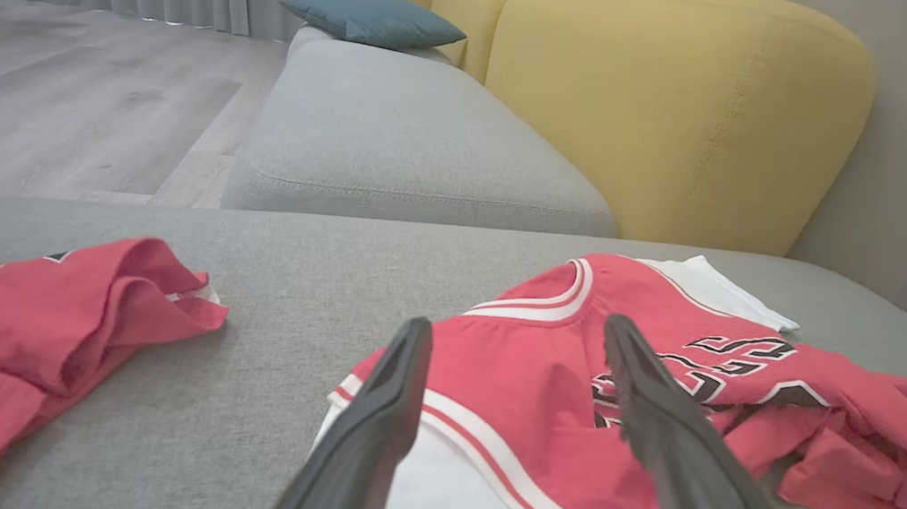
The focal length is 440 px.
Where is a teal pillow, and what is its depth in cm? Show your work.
Location: (377, 20)
Edges: (282, 0), (465, 37)
Size in pixels = √((465 - 282)² + (37 - 0)²) = 187 px
Real size ≈ 64.8 cm
Distance = focal length × real size / size in pixels = 440 × 64.8 / 187 = 152.5 cm
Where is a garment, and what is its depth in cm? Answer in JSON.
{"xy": [50, 318], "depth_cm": 17.6}
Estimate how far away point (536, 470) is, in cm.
19.7
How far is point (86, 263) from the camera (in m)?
0.187
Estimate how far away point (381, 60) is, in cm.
115.5
